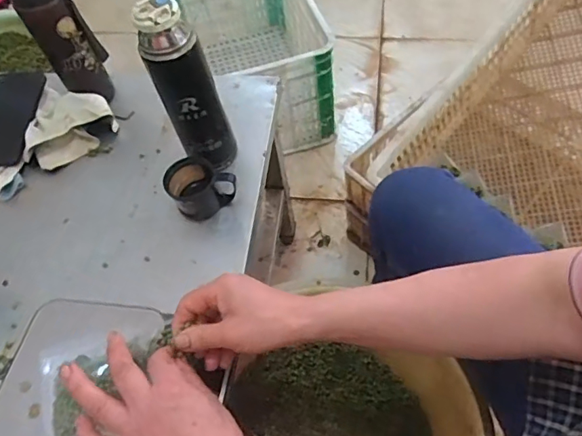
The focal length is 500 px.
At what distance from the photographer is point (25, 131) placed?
74.4 cm

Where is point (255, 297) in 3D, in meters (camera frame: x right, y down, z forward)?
(-0.031, 0.070, 0.454)

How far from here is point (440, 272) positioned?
43.2cm

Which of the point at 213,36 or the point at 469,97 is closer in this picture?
the point at 469,97

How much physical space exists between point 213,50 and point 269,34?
19.1 centimetres

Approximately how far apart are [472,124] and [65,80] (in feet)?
2.49

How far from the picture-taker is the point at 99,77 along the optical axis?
2.520 ft

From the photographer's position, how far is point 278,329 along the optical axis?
0.44 metres

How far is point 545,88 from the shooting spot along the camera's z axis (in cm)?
98.9

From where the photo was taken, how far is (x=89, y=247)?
658 mm

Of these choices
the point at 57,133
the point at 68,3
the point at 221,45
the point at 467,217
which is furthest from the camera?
the point at 221,45

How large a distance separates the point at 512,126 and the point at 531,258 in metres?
0.68

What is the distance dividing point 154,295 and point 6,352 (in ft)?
0.56

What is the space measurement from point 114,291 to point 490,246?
45.2cm

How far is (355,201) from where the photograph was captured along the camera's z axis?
3.296 feet

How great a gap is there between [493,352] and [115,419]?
308 millimetres

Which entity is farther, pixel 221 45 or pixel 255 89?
pixel 221 45

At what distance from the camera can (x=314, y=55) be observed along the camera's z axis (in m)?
1.05

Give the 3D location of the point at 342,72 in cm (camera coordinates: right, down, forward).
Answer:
(15.4, -43.4, 146.6)

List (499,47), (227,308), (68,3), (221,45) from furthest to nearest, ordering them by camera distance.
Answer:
(221,45), (499,47), (68,3), (227,308)

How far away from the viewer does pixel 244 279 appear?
468mm

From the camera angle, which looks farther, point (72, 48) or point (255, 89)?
point (255, 89)

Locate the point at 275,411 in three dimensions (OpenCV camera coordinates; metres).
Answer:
(-0.020, 0.262, 0.697)
